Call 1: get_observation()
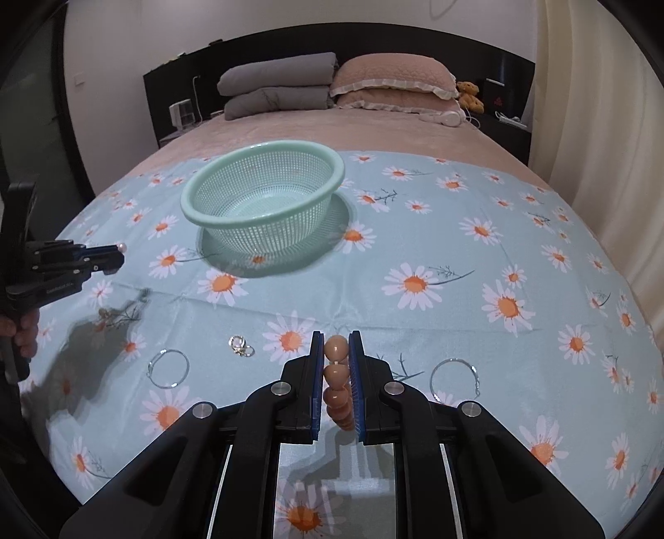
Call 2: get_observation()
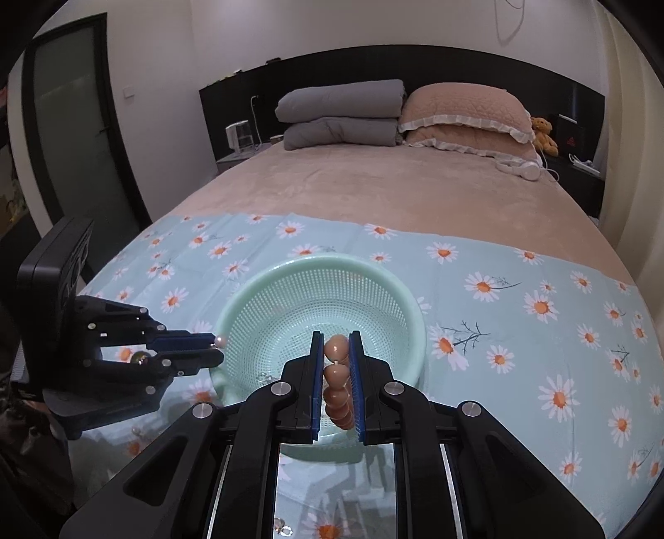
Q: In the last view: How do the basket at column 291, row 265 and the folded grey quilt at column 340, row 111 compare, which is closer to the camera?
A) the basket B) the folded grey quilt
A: A
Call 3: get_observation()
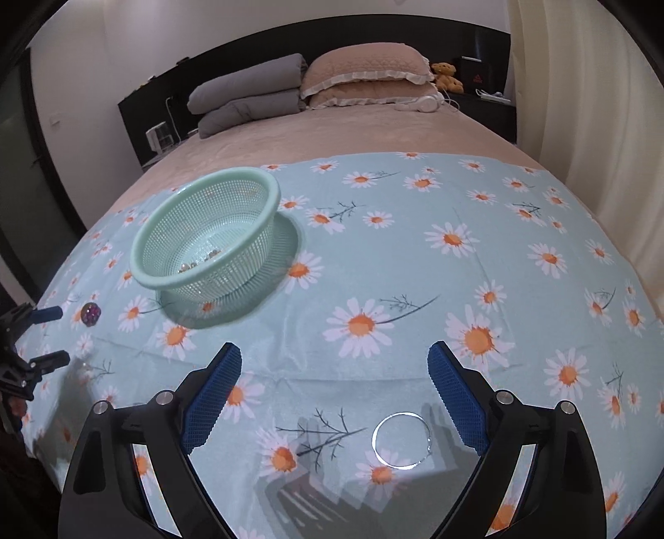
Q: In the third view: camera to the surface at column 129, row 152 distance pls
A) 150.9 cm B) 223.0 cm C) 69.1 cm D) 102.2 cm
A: A
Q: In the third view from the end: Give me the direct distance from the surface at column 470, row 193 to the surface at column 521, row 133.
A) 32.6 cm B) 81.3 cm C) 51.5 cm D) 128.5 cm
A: D
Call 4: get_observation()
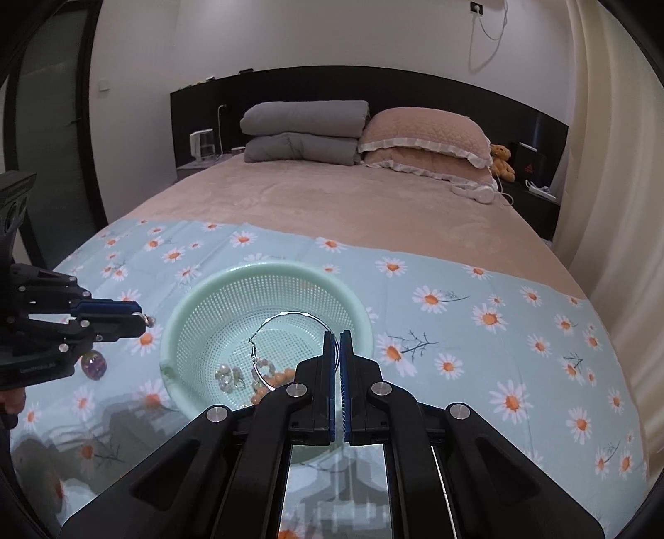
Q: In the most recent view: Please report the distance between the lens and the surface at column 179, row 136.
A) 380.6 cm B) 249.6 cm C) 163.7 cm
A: C
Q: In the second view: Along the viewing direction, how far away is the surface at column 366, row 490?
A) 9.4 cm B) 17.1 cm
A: B
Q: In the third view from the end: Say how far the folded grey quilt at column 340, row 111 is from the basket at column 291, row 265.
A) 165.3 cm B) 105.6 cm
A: B
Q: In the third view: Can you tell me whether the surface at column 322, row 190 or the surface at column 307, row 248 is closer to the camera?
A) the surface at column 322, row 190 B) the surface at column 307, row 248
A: B
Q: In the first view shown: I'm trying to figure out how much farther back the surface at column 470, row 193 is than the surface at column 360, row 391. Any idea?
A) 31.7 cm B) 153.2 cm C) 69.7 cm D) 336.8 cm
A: A
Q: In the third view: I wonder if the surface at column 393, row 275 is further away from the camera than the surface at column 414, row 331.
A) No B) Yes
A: B
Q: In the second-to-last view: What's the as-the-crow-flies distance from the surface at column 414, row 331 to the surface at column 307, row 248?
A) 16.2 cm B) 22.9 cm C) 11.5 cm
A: A
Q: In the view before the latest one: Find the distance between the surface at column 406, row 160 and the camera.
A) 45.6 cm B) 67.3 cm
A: A
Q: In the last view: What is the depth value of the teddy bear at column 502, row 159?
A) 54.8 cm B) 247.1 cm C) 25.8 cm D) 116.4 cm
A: D
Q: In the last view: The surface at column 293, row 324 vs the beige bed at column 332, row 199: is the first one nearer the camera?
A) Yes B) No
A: A
